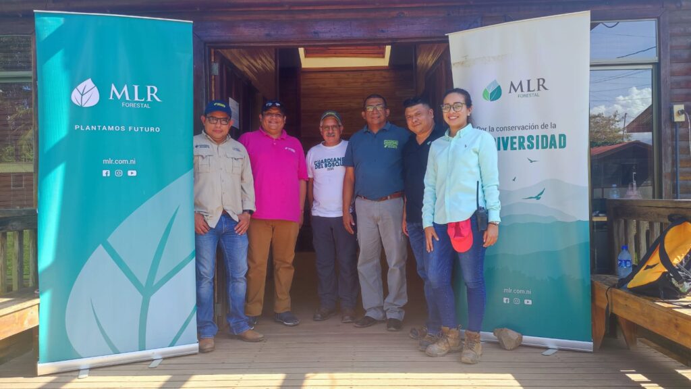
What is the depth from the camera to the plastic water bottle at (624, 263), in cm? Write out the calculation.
Opposite edges: (624, 244), (624, 277)
Actual size across the view ~ 22.8 cm
Apparent size = 277 - 244 = 33 px
Focal length ~ 480 px
Depth = focal length * actual size / apparent size = 480 * 22.8 / 33 = 331.6 cm
